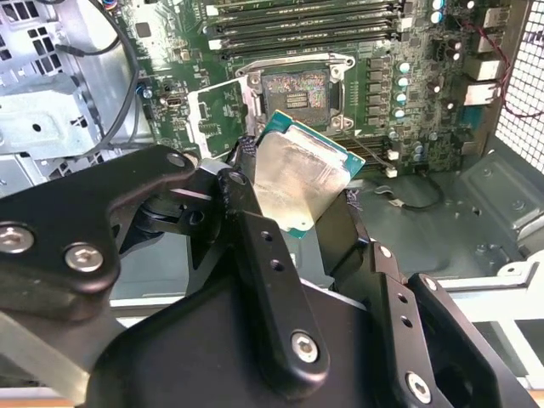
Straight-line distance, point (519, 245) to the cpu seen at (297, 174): 7 in.
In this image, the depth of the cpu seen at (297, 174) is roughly 6 in.
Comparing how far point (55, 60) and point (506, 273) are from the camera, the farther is point (55, 60).
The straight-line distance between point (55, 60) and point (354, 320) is 13 in.
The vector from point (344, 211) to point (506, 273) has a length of 6 in.
